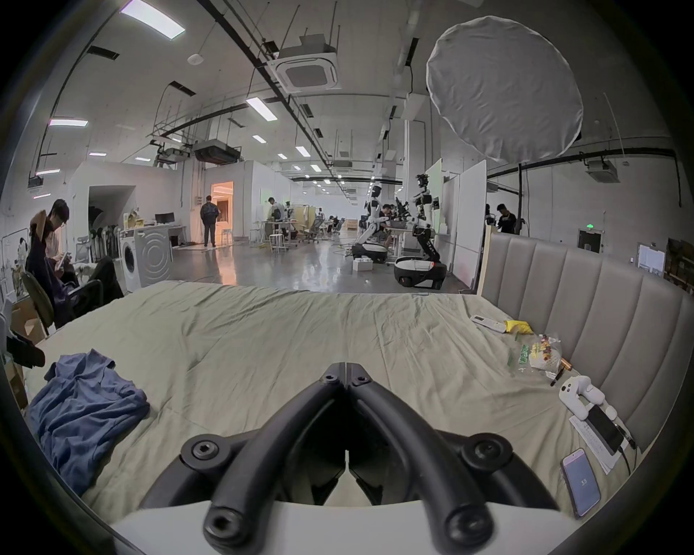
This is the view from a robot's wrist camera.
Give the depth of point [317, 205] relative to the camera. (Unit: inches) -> 264.1
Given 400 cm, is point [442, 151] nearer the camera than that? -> no
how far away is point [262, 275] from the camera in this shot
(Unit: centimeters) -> 314.1
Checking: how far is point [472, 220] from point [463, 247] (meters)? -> 0.502
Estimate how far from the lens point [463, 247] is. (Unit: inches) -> 110.3
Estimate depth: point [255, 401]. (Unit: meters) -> 0.334
